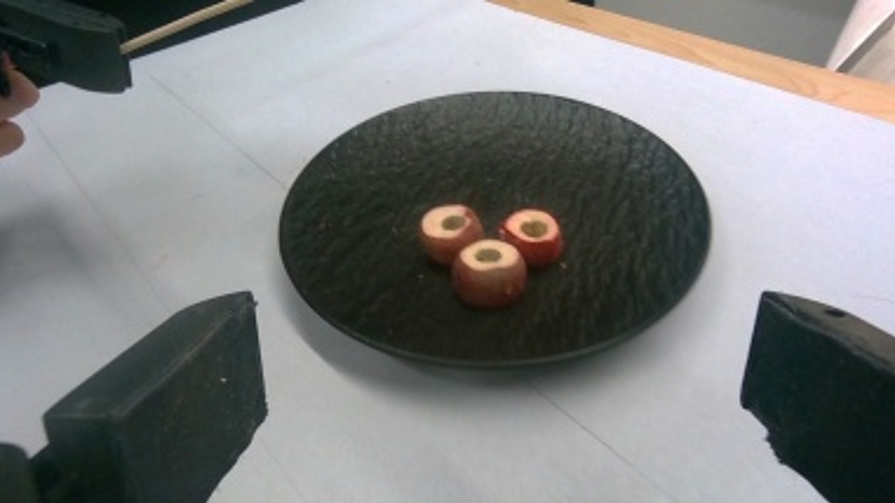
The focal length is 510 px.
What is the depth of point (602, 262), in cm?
23.2
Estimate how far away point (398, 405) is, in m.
0.205
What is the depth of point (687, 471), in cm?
18.0
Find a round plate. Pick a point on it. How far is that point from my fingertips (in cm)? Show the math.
Where the fingertips would meet: pixel (495, 311), depth ≈ 11.2 cm
Round plate: pixel (499, 151), depth ≈ 30.2 cm
Forward = object depth − fingertip depth = 30.2 − 11.2 = 19.0 cm
Right of the fingertips ≈ 1.7 cm
Down from the fingertips ≈ -8.3 cm
Total distance = √(forward² + right² + down²) = √(19.0² + 1.7² + (-8.3)²) = 20.8 cm
